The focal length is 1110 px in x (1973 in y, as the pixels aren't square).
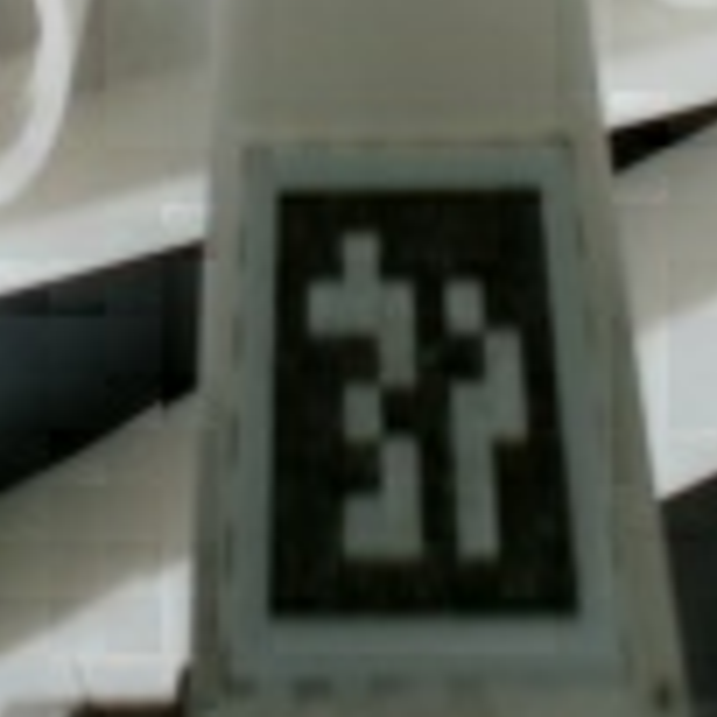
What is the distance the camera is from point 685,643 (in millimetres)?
248

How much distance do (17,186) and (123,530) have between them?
5.0 cm

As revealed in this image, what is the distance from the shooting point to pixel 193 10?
18.9 centimetres

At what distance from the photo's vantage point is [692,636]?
24.8cm

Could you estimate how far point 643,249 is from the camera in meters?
0.197

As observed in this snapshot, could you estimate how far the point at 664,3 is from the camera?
0.580ft

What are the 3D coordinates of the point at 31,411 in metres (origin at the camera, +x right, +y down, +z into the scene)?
(-0.065, 0.006, 0.220)

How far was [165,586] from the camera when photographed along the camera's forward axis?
199 millimetres

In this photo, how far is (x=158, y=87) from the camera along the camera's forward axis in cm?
18.8

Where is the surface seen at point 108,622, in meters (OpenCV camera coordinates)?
(-0.045, 0.026, 0.201)

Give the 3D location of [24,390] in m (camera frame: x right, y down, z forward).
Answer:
(-0.066, 0.003, 0.218)

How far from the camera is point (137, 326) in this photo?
215 millimetres

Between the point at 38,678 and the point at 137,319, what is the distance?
0.041 meters

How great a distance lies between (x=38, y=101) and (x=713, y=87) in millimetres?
105

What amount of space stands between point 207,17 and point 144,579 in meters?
0.057

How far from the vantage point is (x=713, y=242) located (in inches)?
7.53
